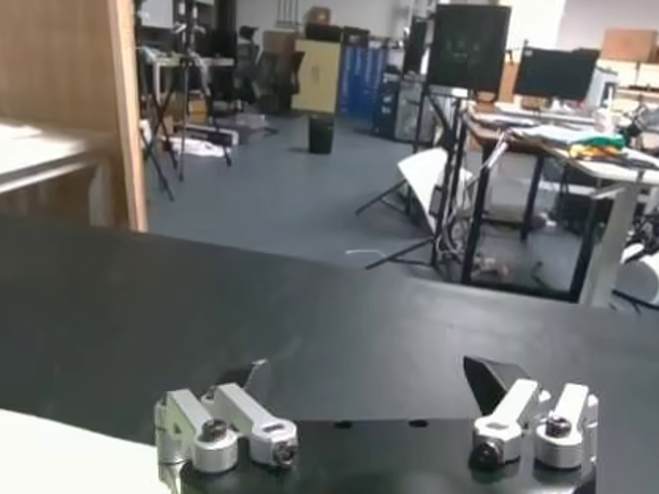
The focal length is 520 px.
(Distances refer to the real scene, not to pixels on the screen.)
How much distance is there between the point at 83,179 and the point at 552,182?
3.42 m

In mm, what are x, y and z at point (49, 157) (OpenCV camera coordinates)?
(-573, -184, 1081)

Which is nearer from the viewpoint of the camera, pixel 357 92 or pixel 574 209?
pixel 574 209

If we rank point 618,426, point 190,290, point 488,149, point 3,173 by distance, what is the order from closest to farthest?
point 618,426, point 190,290, point 3,173, point 488,149

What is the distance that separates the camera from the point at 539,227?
140.81 inches

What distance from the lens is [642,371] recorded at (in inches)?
17.98

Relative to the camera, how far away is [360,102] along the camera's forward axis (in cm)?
727.1

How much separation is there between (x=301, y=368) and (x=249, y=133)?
5548 mm

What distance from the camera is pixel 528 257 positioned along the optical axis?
300.2 cm

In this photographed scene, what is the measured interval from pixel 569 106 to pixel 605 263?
250.6 cm

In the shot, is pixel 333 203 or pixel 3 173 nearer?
pixel 3 173

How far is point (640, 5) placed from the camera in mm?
6028

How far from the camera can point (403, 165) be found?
3.21 m

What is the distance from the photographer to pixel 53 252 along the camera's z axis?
59.3cm

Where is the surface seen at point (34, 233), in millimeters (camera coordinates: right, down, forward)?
(-356, -16, 636)

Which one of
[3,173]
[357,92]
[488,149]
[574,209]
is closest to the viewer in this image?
[3,173]

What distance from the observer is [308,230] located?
3164 mm

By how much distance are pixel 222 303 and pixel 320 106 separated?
7.09m

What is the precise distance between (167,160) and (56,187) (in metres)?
3.16

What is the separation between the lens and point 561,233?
11.416 feet

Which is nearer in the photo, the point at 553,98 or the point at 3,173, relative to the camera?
the point at 3,173

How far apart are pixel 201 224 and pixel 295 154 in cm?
215.2

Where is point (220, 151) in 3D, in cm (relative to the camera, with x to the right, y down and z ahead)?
(-99.5, -88.0, 482.5)
